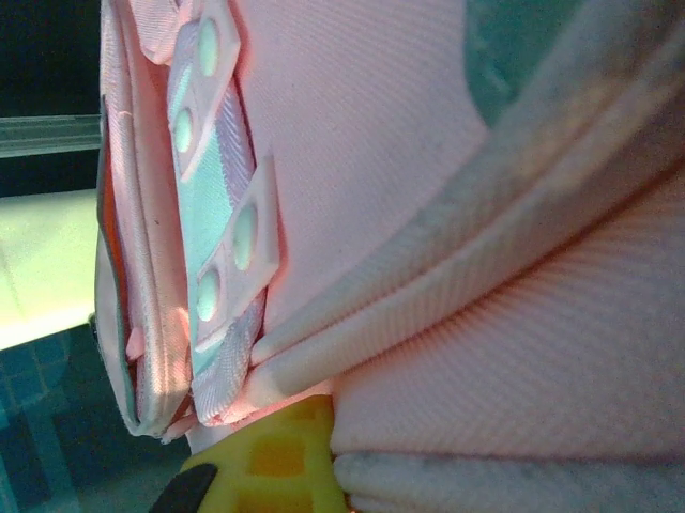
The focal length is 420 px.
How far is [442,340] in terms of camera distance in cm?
6.1

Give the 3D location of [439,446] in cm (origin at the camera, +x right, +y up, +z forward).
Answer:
(1.3, -2.5, 5.7)

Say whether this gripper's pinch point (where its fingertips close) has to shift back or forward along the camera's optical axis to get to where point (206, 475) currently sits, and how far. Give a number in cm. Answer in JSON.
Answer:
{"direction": "back", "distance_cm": 3.3}

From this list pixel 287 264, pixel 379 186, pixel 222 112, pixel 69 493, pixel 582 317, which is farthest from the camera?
pixel 69 493

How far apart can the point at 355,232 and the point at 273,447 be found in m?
0.039

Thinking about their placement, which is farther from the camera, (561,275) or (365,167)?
(365,167)

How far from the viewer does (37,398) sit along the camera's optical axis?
1.806ft

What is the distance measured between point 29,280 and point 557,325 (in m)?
0.425

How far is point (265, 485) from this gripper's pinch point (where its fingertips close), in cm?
3.7

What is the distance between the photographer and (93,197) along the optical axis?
0.394 m

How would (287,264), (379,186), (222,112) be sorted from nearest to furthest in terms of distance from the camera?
(379,186) < (287,264) < (222,112)

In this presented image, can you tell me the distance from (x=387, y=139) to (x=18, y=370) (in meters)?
0.667

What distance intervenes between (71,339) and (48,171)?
25.1 cm

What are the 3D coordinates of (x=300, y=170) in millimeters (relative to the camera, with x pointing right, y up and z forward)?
(-9, 19, 86)

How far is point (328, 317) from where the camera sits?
0.072m

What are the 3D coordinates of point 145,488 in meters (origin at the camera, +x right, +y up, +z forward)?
(-0.285, -0.327, 0.593)

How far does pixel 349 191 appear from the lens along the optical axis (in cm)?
7.4

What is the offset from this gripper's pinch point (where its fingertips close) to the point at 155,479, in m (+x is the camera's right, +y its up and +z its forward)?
(-0.275, -0.284, 0.510)

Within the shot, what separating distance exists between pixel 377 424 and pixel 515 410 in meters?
0.024

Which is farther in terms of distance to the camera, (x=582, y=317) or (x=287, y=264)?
(x=287, y=264)

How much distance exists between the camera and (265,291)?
0.317ft

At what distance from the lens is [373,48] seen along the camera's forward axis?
0.226 ft

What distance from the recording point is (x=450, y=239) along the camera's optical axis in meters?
0.053

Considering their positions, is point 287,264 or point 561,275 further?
point 287,264

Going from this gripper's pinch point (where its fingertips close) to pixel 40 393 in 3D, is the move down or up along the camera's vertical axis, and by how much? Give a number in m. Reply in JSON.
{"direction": "down", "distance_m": 0.143}

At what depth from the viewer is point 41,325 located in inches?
14.27

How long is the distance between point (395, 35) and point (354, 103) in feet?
0.041
